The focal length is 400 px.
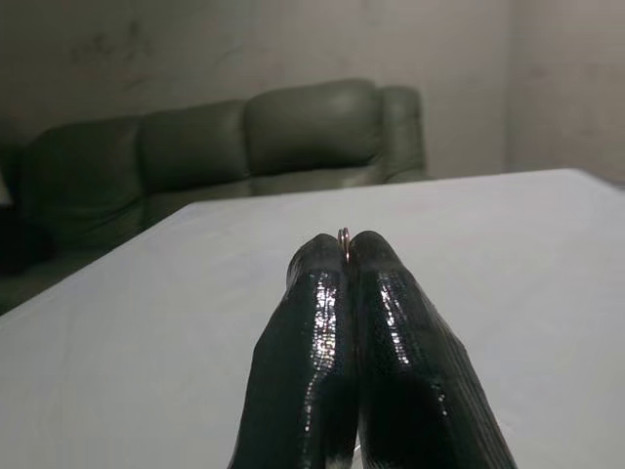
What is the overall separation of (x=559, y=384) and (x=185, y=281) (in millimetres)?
378

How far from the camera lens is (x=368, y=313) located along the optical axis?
0.068 metres

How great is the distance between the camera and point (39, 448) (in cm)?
25.5

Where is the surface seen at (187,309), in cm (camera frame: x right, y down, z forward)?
(-12.7, 8.1, 40.7)

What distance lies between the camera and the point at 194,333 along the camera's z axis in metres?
0.360

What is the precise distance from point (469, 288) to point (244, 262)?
0.265 meters

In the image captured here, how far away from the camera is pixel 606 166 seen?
0.899m

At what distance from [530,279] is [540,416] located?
0.576 feet

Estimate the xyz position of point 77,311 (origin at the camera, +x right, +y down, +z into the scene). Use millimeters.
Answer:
(-255, 89, 435)

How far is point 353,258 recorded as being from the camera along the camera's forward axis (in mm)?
88

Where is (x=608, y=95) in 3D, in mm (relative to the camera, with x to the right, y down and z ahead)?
(655, -295, 880)

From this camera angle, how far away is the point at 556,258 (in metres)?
0.411

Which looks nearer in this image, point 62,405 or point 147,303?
point 62,405

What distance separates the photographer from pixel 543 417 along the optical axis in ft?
0.753

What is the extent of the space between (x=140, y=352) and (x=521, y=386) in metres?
0.296

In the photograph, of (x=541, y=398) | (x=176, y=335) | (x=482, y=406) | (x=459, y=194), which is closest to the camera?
(x=482, y=406)

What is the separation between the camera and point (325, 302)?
69mm

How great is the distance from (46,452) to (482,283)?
0.364 metres

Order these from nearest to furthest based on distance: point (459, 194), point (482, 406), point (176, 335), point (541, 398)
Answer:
point (482, 406) → point (541, 398) → point (176, 335) → point (459, 194)

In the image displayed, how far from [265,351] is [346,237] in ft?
0.150

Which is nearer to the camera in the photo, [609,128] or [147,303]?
[147,303]

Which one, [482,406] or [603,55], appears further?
[603,55]

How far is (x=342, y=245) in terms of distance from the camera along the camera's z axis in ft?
0.317
